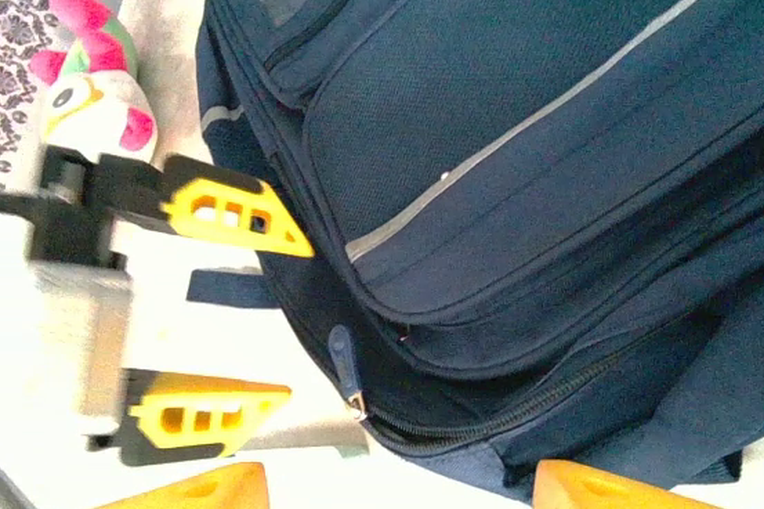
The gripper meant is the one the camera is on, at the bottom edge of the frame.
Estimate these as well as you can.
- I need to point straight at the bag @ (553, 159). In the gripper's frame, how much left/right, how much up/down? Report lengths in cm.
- 6 centimeters right / 3 centimeters up.
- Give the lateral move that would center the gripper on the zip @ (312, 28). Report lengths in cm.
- 5 centimeters left.
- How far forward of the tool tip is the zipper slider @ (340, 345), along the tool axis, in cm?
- 12 centimeters.
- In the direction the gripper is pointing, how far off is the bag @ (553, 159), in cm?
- 13 centimeters.
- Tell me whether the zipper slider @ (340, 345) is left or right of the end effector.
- Left.
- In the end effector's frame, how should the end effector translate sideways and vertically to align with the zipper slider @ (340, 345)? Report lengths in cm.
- 2 centimeters left / 5 centimeters down.
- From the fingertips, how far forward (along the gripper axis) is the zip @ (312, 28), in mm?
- 277 millimeters.
